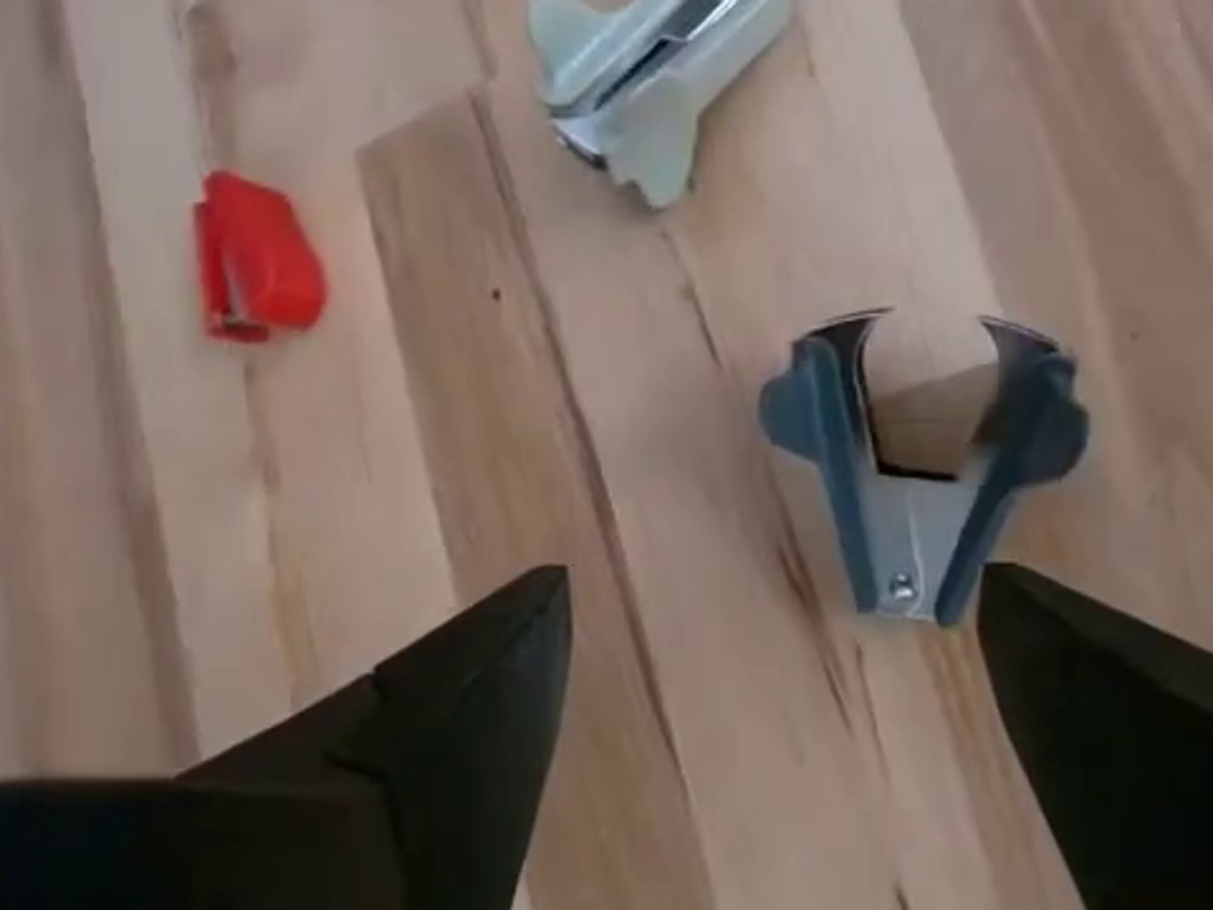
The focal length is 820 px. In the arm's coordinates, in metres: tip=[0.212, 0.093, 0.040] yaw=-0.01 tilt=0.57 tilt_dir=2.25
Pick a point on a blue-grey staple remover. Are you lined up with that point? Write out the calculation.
Blue-grey staple remover: pixel (908, 537)
Where the gripper would land: (860, 574)
Error right in the image ≈ 0.009 m
Error up in the image ≈ 0.007 m
Image right, in the arm's axes = (cos(yaw), sin(yaw)) = (cos(-0.01), sin(-0.01)) = (1.000, -0.010)
Image up, in the arm's axes = (-sin(yaw), cos(yaw)) = (0.010, 1.000)
Move = error right × image right + error up × image up = 0.009 × (1.000, -0.010) + 0.007 × (0.010, 1.000) = (0.009, 0.007) m
Goal = tip + move = (0.212, 0.093) + (0.009, 0.007) = (0.221, 0.100) m
Length of the move = √(0.009² + 0.007²) = 0.011 m
Lined up (within 0.02 m)? 0.011 < 0.02, so yes
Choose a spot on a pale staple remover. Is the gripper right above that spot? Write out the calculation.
Pale staple remover: pixel (643, 74)
Where the gripper would land: (860, 574)
Error right in the image ≈ -0.037 m
Error up in the image ≈ 0.095 m
Image right, in the arm's axes = (cos(yaw), sin(yaw)) = (cos(-0.01), sin(-0.01)) = (1.000, -0.010)
Image up, in the arm's axes = (-sin(yaw), cos(yaw)) = (0.010, 1.000)
Move = error right × image right + error up × image up = -0.037 × (1.000, -0.010) + 0.095 × (0.010, 1.000) = (-0.036, 0.095) m
Goal = tip + move = (0.212, 0.093) + (-0.036, 0.095) = (0.176, 0.188) m
Length of the move = √((-0.036)² + 0.095²) = 0.102 m
Lined up (within 0.02 m)? 0.102 ≥ 0.02, so no
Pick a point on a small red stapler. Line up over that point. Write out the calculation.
Small red stapler: pixel (253, 254)
Where the gripper would land: (860, 574)
Error right in the image ≈ -0.145 m
Error up in the image ≈ 0.074 m
Image right, in the arm's axes = (cos(yaw), sin(yaw)) = (cos(-0.01), sin(-0.01)) = (1.000, -0.010)
Image up, in the arm's axes = (-sin(yaw), cos(yaw)) = (0.010, 1.000)
Move = error right × image right + error up × image up = -0.145 × (1.000, -0.010) + 0.074 × (0.010, 1.000) = (-0.144, 0.075) m
Goal = tip + move = (0.212, 0.093) + (-0.144, 0.075) = (0.068, 0.168) m
Length of the move = √((-0.144)² + 0.075²) = 0.162 m
Lined up to begin with (within 0.02 m)? 0.162 ≥ 0.02, so no
